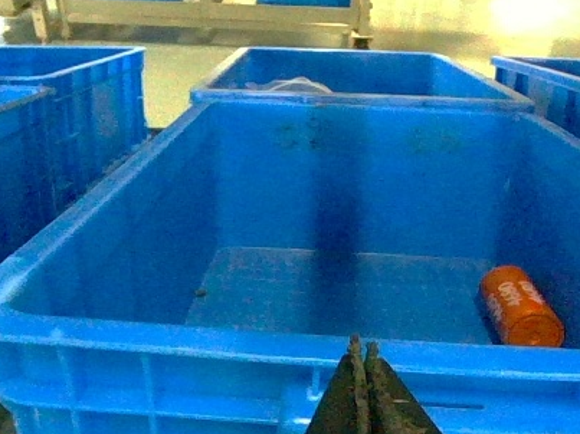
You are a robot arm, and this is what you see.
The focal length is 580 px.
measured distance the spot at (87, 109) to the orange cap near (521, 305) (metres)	0.58
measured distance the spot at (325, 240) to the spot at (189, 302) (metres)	0.17
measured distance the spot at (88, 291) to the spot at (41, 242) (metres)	0.04
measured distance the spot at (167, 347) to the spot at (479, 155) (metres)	0.46
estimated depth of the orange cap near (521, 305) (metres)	0.43
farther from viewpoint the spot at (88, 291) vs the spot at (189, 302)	spot at (189, 302)
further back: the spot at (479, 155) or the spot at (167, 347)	spot at (479, 155)
